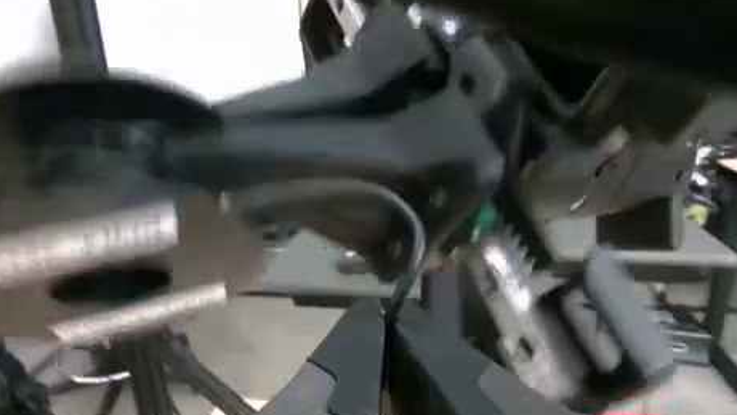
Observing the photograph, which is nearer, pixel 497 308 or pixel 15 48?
pixel 497 308

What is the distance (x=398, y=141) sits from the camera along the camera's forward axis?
0.14 m

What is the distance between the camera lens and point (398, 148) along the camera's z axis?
0.14 metres

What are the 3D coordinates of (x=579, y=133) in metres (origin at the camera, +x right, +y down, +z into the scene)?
(0.061, -0.021, 0.155)

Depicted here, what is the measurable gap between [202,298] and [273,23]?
9.808 ft

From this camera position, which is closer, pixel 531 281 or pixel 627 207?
pixel 531 281

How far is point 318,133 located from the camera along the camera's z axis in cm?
13.4

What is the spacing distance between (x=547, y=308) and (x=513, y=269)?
14mm

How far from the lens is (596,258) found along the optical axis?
132 mm

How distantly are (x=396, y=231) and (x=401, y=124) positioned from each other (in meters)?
0.03

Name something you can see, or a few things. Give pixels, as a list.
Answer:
- cord (414, 260)

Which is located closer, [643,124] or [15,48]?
[643,124]

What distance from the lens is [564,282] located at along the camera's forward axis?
140 mm

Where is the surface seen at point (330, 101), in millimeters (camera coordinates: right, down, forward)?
(-10, -29, 142)

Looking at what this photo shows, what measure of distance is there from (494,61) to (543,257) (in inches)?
2.26

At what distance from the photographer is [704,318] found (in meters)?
2.33

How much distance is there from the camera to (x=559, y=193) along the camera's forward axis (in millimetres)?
176

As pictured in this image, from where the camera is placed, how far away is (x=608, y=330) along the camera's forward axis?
128 mm
